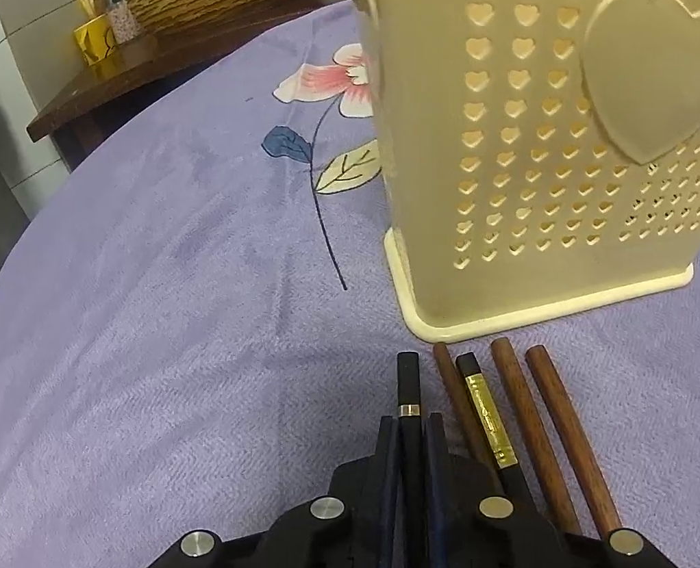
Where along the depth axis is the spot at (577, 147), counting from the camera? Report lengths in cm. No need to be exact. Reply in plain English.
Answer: I'd say 8 centimeters.
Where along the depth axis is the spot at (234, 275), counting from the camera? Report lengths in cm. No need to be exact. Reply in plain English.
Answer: I'd say 18 centimeters.
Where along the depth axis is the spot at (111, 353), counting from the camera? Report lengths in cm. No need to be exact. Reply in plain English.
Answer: I'd say 16 centimeters.
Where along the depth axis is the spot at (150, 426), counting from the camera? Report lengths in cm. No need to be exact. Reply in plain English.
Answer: I'd say 14 centimeters.
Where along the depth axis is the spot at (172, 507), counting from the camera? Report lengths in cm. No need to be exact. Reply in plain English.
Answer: I'd say 12 centimeters.
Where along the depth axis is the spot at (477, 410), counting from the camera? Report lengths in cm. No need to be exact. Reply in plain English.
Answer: I'd say 12 centimeters.
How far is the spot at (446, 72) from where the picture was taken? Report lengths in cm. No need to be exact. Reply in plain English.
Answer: 7 centimeters from the camera.
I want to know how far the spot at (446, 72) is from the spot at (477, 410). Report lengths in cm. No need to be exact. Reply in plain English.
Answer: Approximately 10 centimeters.
